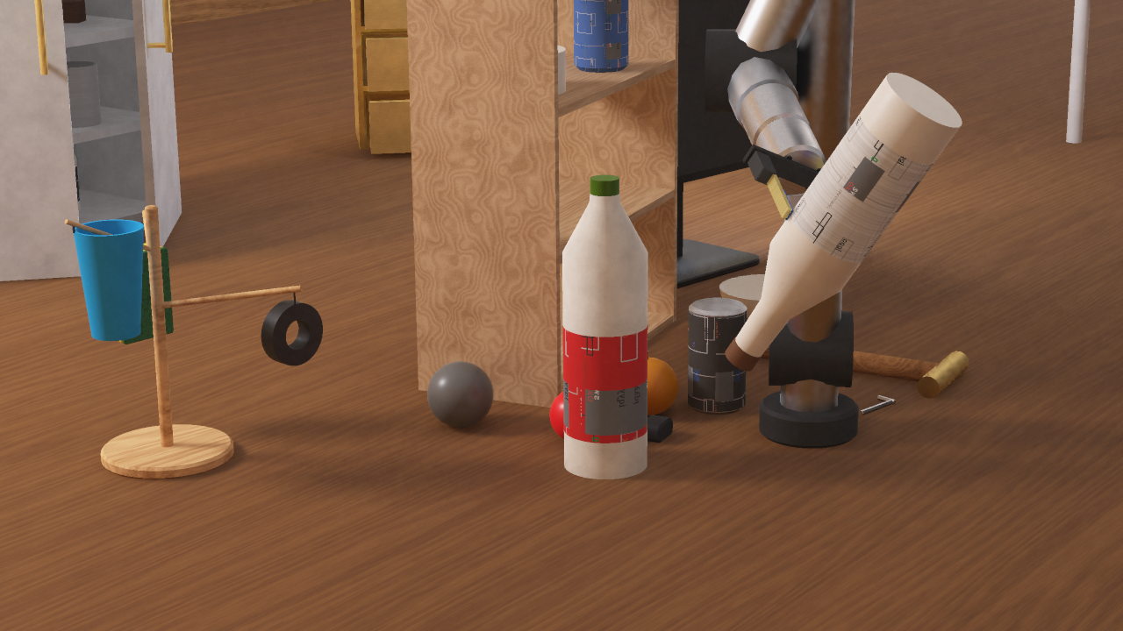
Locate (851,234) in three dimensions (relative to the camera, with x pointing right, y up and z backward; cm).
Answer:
(25.0, 7.0, -173.9)

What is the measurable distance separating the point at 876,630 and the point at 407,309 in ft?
3.674

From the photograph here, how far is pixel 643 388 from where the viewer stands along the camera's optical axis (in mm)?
2098

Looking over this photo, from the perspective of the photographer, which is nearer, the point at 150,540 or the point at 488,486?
the point at 150,540

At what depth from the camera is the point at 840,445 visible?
2193 millimetres

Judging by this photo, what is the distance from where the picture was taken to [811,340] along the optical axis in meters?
2.165

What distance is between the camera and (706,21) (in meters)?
2.862

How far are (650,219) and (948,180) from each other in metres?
0.992

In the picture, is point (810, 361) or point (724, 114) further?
point (724, 114)

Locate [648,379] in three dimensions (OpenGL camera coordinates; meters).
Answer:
(0.098, -0.072, -2.261)

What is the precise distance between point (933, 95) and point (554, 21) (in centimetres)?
58.0

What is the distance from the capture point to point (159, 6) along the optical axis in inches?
120.82

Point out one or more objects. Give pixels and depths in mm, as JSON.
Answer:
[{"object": "cup", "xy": [112, 277], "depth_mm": 2039}, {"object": "bottle", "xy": [604, 340], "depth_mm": 2059}]

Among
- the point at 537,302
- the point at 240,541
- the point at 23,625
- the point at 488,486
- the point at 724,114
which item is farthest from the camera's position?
the point at 724,114

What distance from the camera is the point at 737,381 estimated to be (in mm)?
2287

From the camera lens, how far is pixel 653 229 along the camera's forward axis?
8.624 ft

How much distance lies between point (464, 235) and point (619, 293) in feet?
1.052

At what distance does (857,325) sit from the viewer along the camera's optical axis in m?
2.628
